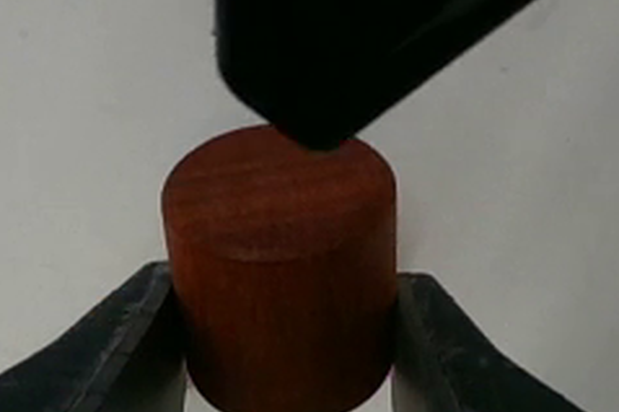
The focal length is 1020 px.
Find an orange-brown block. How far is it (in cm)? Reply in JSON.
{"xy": [278, 226], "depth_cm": 11.6}
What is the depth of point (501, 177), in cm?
39.8
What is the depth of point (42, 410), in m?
0.091
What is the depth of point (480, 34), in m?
0.077
